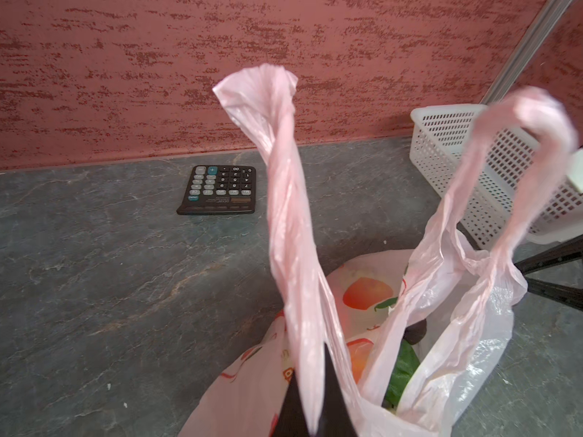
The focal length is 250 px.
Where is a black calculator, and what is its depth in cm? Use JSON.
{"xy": [219, 192], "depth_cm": 43.5}
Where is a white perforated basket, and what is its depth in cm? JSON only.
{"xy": [574, 211], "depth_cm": 49.1}
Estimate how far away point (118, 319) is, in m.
0.318
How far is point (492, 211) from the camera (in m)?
0.416
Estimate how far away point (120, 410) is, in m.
0.268
